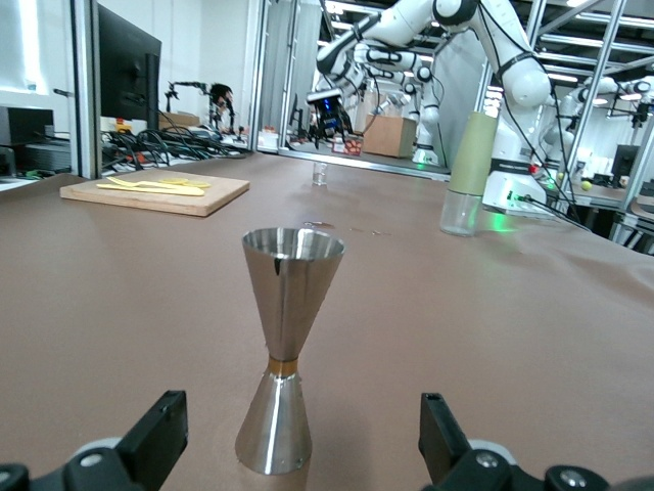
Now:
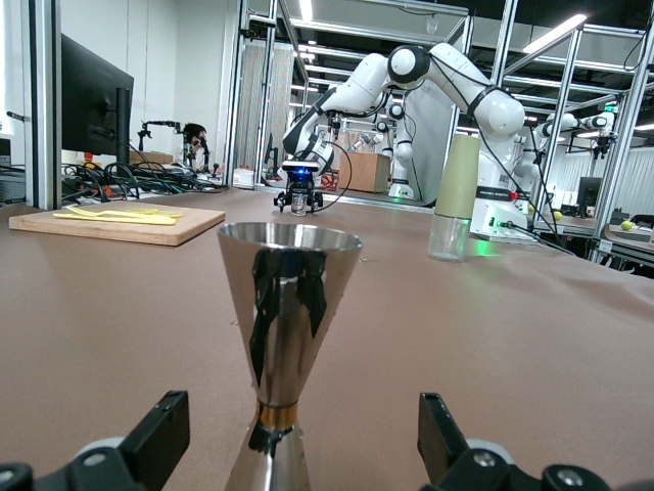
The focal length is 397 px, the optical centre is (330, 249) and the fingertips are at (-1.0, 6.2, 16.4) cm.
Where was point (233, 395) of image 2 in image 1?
[253, 350]
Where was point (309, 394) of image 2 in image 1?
[310, 354]
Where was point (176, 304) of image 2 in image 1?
[207, 272]
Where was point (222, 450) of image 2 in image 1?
[244, 391]
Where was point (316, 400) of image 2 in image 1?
[317, 359]
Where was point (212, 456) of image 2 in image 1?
[237, 394]
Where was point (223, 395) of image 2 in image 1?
[246, 350]
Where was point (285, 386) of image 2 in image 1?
[289, 347]
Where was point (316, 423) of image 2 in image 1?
[316, 377]
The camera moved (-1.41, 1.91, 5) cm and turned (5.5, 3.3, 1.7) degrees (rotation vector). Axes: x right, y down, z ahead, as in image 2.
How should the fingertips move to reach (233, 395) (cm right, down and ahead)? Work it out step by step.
In image 1: (253, 350)
Lens distortion: small
Corrected for the turn = (253, 350) rotated by (-5.5, -3.3, -1.7) degrees = (230, 396)
Disparity in x = 230 - 233 = -3 px, too small to triangulate
Depth by eye: about 23.3 cm
Right of the camera = (x - centre x) * depth / focal length = (233 - 330) * 23.3 / 397 = -5.7 cm
Down from the camera = (y - centre y) * depth / focal length = (395 - 249) * 23.3 / 397 = 8.6 cm
Offset = (right, down, depth) - fingertips = (-5.7, 8.6, 23.3) - (-1.0, 6.2, 16.4) = (-4.7, 2.4, 6.9) cm
Between the fingers? no
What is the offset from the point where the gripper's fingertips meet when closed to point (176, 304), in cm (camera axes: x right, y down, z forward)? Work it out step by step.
In image 1: (207, 272)
Lens distortion: small, but the shift is too small to rely on once the turn is undone
Depth by eye: about 36.1 cm
Right of the camera = (x - centre x) * depth / focal length = (176 - 330) * 36.1 / 397 = -14.0 cm
Down from the camera = (y - centre y) * depth / focal length = (304 - 249) * 36.1 / 397 = 5.0 cm
Offset = (right, down, depth) - fingertips = (-14.0, 5.0, 36.1) - (-1.0, 6.2, 16.4) = (-13.0, -1.2, 19.7) cm
Between the fingers? no
